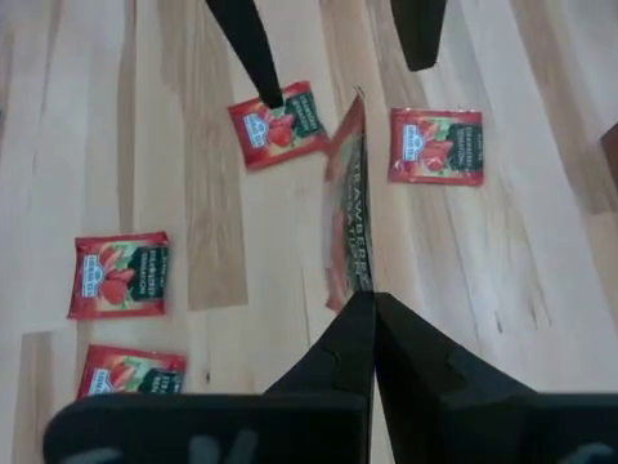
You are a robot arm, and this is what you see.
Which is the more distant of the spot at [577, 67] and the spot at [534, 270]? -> the spot at [577, 67]
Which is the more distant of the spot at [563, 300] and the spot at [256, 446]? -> the spot at [563, 300]
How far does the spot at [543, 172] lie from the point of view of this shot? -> 325 millimeters
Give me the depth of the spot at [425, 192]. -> 331 millimeters
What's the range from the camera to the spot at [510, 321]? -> 295 millimeters
